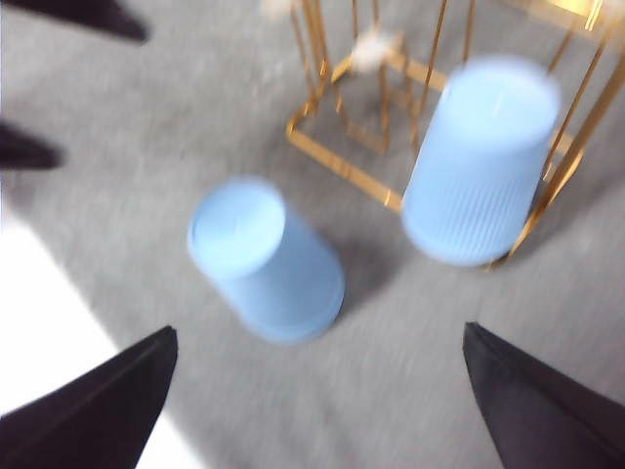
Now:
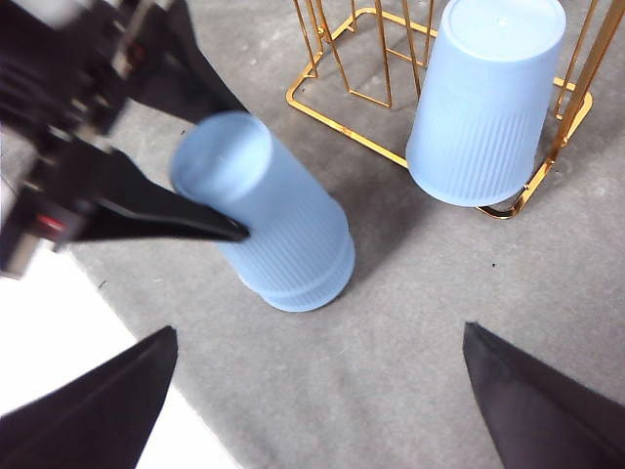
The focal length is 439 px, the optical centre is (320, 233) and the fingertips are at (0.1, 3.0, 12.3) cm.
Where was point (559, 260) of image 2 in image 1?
[541, 310]
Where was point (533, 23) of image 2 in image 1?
[527, 110]
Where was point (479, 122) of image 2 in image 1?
[472, 192]
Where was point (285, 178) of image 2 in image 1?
[295, 241]
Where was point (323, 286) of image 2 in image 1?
[313, 324]
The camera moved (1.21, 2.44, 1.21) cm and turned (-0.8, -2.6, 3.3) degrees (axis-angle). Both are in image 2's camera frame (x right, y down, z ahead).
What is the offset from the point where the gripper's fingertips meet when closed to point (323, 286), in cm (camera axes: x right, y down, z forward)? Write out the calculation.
Match in image 1: (313, 324)
Lens distortion: small
Corrected for the turn = (313, 324) rotated by (0.8, 2.6, -3.3) degrees = (338, 317)
Shift in y = 317 − 286 = 31 px
Pixels from centre = 317 − 233 = 84 px
Depth = (focal length × move down − pixels from centre × move ahead) / shift = (439 × 2.44 − 84 × 1.21) / 31 = (1071.16 − 101.64) / 31 = 969.52 / 31 = 31.3 cm
Right of the camera = (x − centre x) × depth / focal length = (323 − 320) × 31.3 / 439 = 0.2 cm
Down from the camera = (y − centre y) × depth / focal length = (286 − 233) × 31.3 / 439 = 3.8 cm
Offset = (right, down, depth) − fingertips = (0.2, 3.8, 31.3) − (0.1, 3.0, 12.3) = (0.1, 0.8, 19.0) cm
Between the fingers? no
